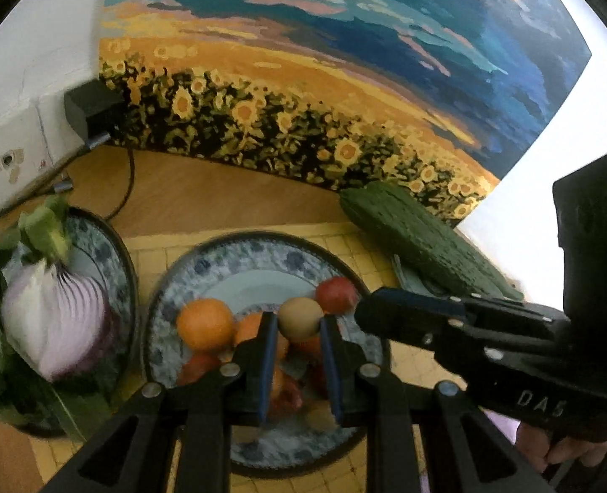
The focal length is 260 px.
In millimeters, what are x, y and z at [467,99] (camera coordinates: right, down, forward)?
(166, -149, 189)

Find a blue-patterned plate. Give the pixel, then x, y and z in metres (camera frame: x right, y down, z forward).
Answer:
(206, 270), at (-0.069, 0.017, 0.172)

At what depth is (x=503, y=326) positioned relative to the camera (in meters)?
0.107

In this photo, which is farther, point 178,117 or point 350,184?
point 350,184

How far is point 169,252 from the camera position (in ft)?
0.589

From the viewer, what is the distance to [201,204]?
0.222 meters

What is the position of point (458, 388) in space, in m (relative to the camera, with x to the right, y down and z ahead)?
(0.050, 0.045, 0.063)

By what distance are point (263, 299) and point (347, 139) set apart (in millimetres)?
173

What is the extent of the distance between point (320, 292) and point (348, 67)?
0.188m

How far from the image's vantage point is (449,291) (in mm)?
265

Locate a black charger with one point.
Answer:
[92,106]

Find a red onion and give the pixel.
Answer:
(58,316)

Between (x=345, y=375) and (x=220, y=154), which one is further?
(x=220, y=154)

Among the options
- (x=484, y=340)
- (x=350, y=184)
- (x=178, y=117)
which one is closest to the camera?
(x=484, y=340)

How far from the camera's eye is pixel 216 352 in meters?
0.133

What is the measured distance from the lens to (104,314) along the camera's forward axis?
0.322ft

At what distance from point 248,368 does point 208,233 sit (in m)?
0.146

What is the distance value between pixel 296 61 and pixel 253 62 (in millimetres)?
37

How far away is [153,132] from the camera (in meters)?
0.218

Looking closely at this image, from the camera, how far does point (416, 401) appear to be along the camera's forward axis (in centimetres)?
6.6
